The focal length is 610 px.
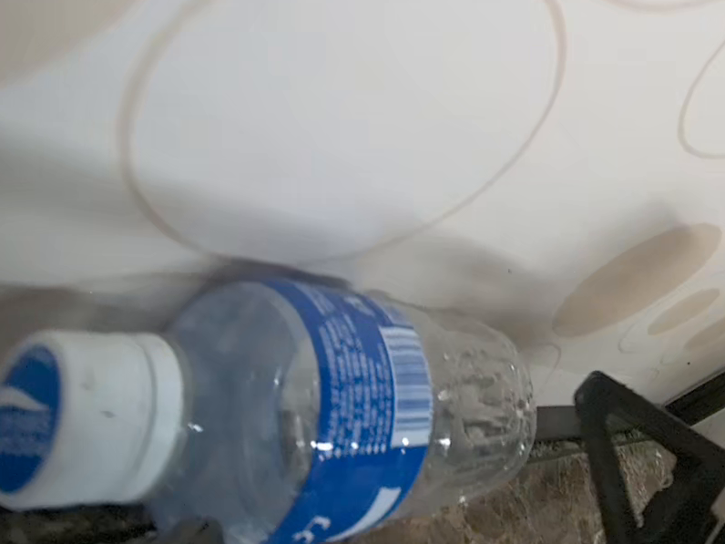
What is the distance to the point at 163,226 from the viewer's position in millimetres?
158

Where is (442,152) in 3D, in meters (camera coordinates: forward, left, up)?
(0.166, -0.022, 0.031)

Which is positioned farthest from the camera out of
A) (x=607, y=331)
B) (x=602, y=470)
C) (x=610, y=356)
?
(x=610, y=356)

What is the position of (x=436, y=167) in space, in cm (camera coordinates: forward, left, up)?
(17.0, -2.1, 2.8)

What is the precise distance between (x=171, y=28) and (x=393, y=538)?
0.563 ft

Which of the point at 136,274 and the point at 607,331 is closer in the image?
the point at 136,274

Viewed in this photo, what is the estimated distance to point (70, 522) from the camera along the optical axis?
0.526ft

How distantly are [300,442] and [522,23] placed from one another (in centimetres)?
10.1

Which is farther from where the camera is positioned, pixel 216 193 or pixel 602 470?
pixel 602 470

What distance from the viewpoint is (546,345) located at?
1.119 ft

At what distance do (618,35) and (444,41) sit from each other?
0.049 metres

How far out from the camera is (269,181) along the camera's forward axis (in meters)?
0.156

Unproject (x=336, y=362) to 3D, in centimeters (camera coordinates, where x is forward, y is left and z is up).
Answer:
(15.3, 0.4, -1.9)

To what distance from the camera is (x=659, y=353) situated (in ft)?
1.515

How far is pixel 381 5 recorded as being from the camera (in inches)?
4.72

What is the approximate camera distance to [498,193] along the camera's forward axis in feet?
0.628

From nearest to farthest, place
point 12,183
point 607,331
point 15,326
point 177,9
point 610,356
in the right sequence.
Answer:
1. point 177,9
2. point 12,183
3. point 15,326
4. point 607,331
5. point 610,356

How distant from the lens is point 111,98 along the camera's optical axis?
0.407 feet

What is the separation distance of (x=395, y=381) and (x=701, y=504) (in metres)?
0.154

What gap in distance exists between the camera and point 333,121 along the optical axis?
14.5cm

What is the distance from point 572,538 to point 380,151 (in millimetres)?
247

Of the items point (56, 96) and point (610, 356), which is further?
point (610, 356)

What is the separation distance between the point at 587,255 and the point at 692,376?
0.429 m
